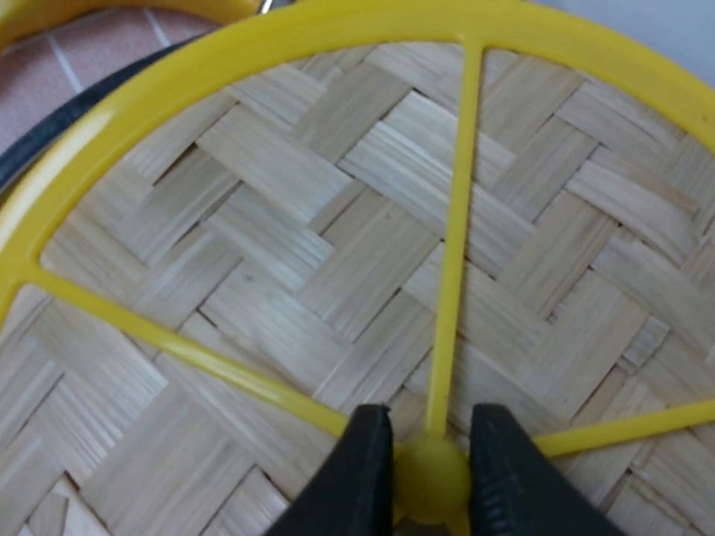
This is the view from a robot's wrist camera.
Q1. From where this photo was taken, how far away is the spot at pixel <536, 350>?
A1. 0.12 m

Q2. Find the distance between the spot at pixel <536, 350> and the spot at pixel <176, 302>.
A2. 0.07 m

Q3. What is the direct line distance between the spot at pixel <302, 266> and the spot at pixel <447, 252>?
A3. 0.03 m

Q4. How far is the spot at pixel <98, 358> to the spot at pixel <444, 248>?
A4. 0.07 m

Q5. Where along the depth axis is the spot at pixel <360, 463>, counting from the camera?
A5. 0.09 m

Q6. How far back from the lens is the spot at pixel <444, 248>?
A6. 0.13 m

